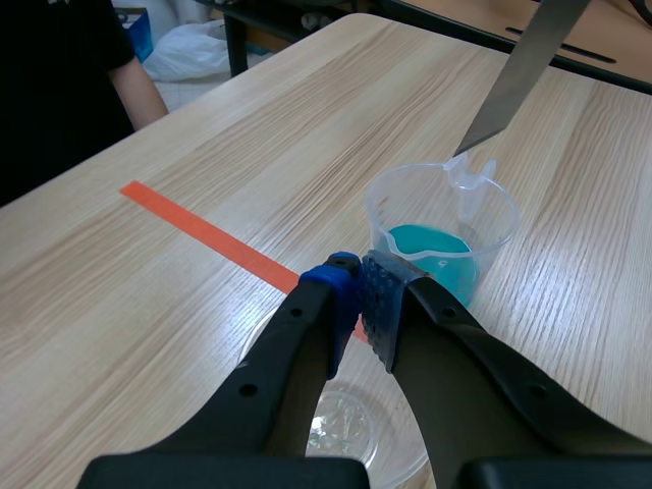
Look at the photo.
distance from the plate at pixel <392, 432> to pixel <601, 301>	208 millimetres
viewer distance to the plate at pixel <392, 432>	251 millimetres
pixel <420, 389> depth (from camera)	85 millimetres
depth to the empty jug at pixel <350, 433>	249 millimetres
the blue jug at pixel <448, 238> depth (from camera)	309 millimetres
range delta the tape at pixel <203, 234> minus pixel <362, 444>	105 millimetres
true distance the empty jug at pixel <350, 433> to the blue jug at pixel <448, 238>	158 millimetres
real distance pixel <420, 389> to pixel <362, 444>	184 millimetres
